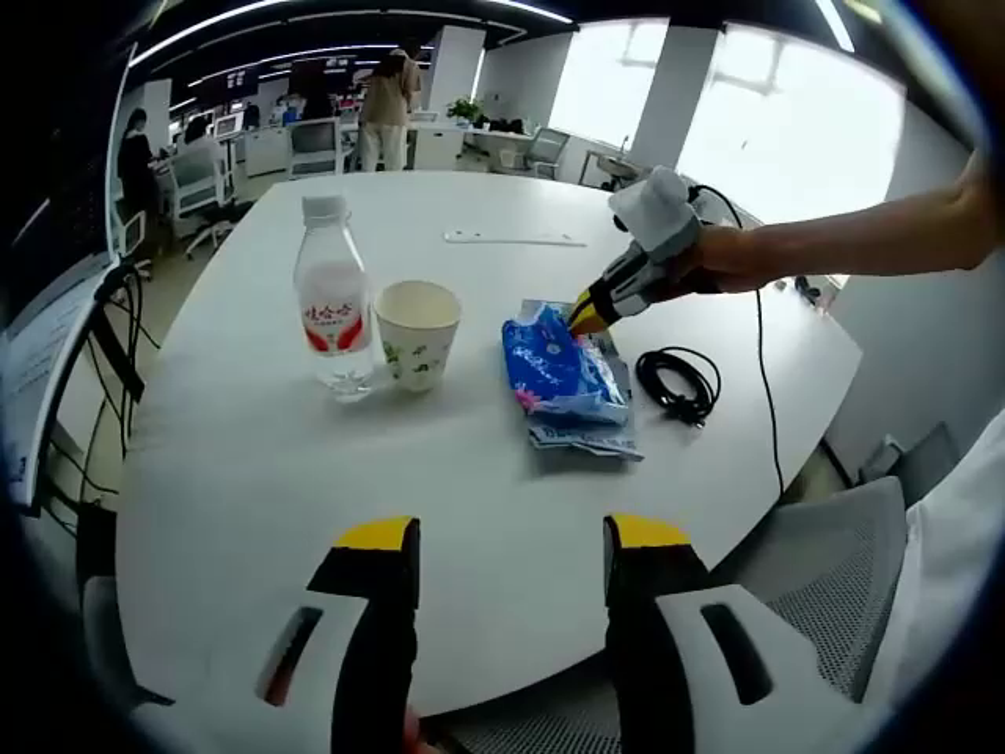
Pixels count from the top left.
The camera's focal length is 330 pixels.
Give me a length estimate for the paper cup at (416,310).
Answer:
8.7cm
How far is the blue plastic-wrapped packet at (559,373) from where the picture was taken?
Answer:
31.5cm
